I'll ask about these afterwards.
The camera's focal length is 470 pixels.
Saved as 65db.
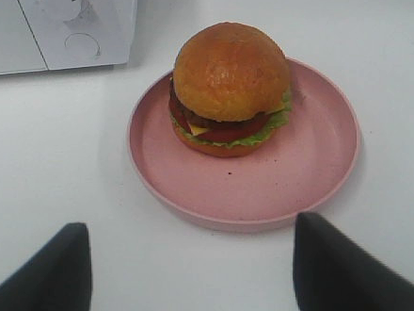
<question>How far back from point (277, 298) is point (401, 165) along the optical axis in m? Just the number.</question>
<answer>0.066</answer>
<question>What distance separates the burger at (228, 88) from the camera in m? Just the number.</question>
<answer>0.375</answer>
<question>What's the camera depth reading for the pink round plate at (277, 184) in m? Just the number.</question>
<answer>0.413</answer>
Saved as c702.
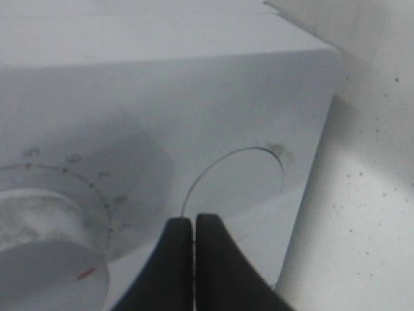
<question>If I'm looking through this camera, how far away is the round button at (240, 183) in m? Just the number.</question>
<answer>0.136</answer>
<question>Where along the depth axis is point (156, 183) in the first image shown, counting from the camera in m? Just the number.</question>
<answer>0.418</answer>
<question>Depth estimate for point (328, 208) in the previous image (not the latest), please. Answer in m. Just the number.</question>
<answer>0.405</answer>
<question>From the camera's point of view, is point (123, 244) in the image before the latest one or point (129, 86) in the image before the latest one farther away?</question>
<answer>point (129, 86) in the image before the latest one</answer>
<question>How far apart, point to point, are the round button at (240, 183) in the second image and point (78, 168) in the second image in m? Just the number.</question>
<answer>0.049</answer>
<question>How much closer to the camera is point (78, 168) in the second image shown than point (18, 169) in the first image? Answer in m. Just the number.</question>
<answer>0.348</answer>
